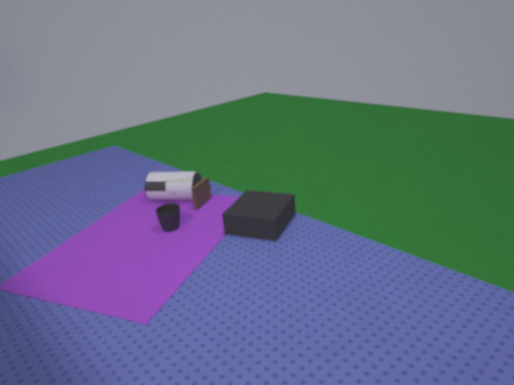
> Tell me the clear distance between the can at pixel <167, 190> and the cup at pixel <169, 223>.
Approximately 8.5 cm.
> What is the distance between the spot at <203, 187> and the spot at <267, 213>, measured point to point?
Approximately 21.8 cm.
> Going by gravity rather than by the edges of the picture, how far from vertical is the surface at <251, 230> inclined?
Approximately 0°.
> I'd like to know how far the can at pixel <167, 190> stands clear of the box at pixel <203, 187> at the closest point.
Approximately 1.0 cm.
